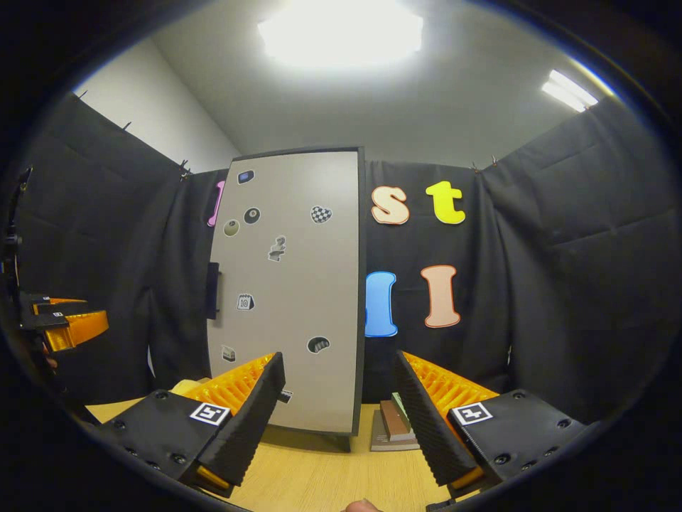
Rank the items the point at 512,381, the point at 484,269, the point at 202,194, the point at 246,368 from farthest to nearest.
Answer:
the point at 202,194
the point at 484,269
the point at 512,381
the point at 246,368

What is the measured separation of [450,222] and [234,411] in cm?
110.1

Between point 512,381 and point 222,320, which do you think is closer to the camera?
point 222,320

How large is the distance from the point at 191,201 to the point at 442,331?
151.0cm

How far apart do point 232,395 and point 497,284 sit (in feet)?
3.270

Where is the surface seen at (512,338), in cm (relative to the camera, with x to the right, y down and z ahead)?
(67.6, 36.3, 65.2)

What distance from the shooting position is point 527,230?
69.4 cm

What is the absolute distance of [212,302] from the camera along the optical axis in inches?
16.65

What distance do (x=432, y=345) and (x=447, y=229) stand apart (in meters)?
0.596

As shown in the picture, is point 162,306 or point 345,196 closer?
point 345,196

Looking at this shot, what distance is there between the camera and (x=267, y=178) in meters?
0.492

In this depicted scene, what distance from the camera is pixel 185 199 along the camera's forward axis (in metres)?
1.083

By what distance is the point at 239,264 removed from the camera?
444 mm

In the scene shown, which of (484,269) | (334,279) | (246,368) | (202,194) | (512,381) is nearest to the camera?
(246,368)

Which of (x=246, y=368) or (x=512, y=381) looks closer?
(x=246, y=368)

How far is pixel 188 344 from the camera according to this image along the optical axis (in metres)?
0.858

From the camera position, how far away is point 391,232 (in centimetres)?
99.7

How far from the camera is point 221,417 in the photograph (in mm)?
57

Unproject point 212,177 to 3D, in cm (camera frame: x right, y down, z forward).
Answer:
(-75.3, -53.0, 111.7)

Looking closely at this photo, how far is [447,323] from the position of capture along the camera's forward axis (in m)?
0.853

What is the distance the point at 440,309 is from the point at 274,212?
78.5cm

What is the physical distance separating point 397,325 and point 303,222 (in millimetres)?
670

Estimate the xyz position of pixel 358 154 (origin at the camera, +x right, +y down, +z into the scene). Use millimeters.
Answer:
(40, -263, 474)
